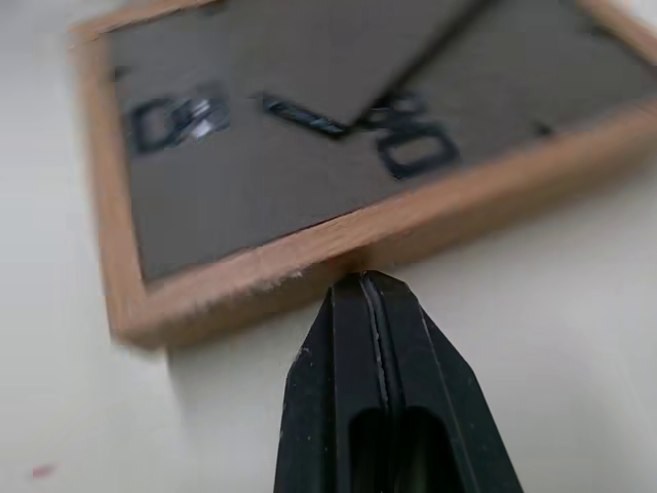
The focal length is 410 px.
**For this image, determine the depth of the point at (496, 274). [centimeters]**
Approximately 11 centimeters.

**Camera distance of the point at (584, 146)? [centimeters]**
The depth is 10 centimeters.

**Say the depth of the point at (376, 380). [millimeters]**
About 60 millimeters.

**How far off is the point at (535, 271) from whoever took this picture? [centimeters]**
The camera is 10 centimeters from the point at (535, 271).

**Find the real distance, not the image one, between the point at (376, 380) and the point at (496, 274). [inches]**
They're about 2 inches apart.

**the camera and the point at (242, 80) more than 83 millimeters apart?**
Yes.

